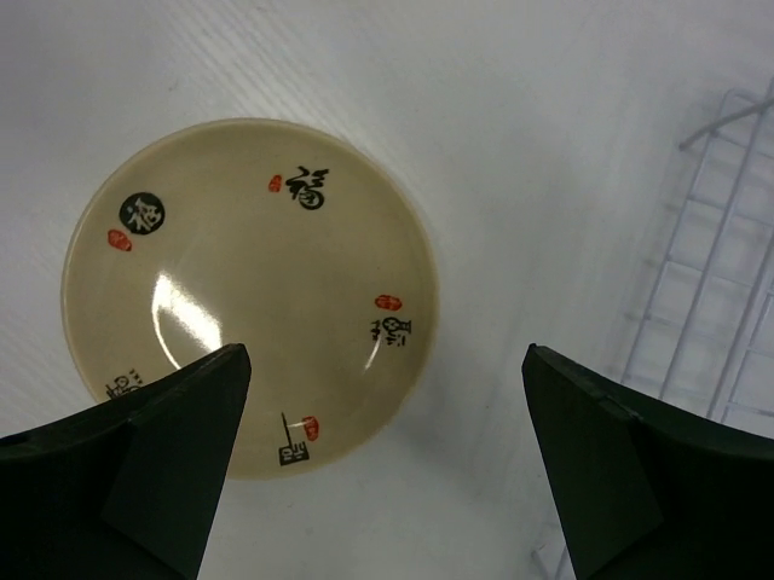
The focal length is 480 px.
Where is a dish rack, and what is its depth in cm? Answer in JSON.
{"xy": [703, 349], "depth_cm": 25.4}
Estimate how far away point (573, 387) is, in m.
0.106
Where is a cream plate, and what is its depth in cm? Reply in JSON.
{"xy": [254, 232], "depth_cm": 20.4}
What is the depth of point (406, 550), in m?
0.244
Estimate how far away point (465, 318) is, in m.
0.229
